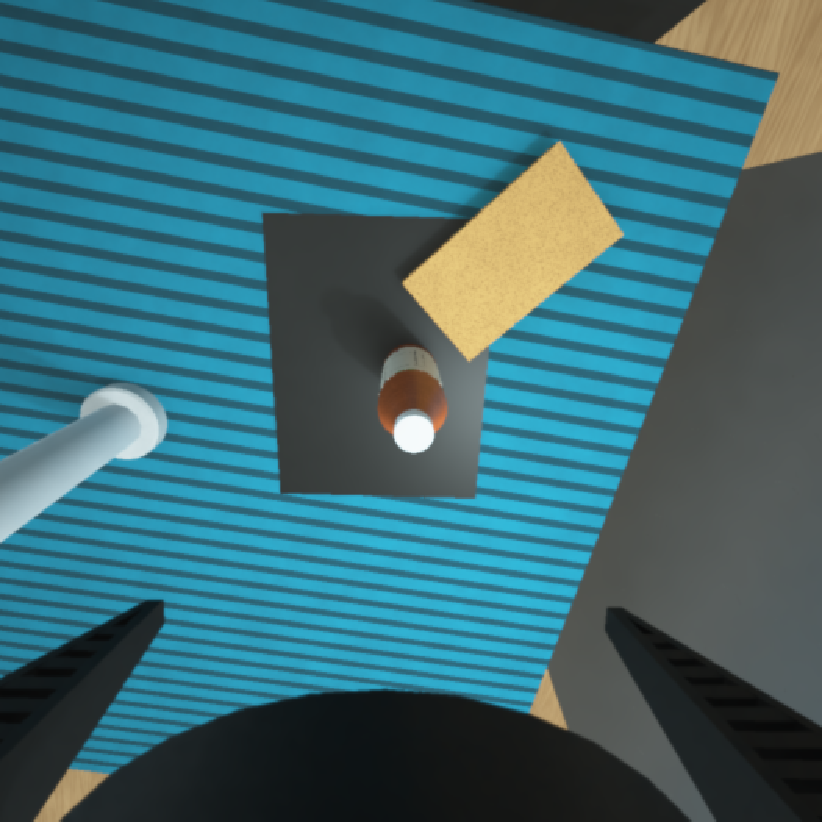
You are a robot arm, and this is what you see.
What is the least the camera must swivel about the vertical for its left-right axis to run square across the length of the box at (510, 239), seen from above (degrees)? 52
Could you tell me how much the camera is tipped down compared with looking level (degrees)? 69
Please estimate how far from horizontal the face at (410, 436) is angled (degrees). 0
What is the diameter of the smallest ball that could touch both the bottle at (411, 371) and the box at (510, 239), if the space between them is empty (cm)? 2.8
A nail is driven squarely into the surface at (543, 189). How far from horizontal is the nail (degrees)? 90
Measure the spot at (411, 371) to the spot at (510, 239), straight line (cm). 17.4
